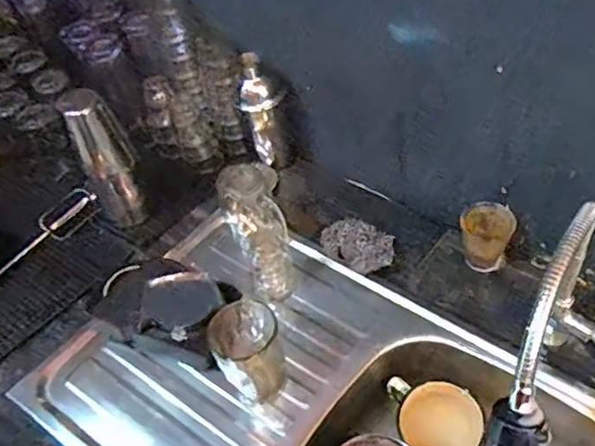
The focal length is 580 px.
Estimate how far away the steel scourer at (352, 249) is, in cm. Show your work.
Endpoints: (322, 229), (391, 265)
True size ≈ 10.9 cm
Size in the image = √((391 − 322)² + (265 − 229)²) = 78 px
Depth = focal length × true size / size in the image = 580 × 10.9 / 78 = 81.1 cm
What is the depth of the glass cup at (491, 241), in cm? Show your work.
Endpoints: (488, 201), (488, 272)
True size ≈ 10.0 cm
Size in the image = 272 − 201 = 71 px
Depth = focal length × true size / size in the image = 580 × 10.0 / 71 = 81.7 cm
